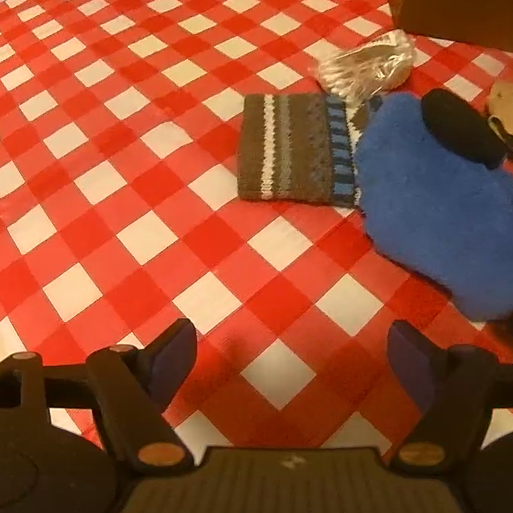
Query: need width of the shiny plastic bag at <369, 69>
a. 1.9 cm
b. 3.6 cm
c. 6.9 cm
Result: b
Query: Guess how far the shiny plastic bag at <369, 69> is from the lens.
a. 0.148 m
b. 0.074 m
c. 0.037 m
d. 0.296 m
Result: d
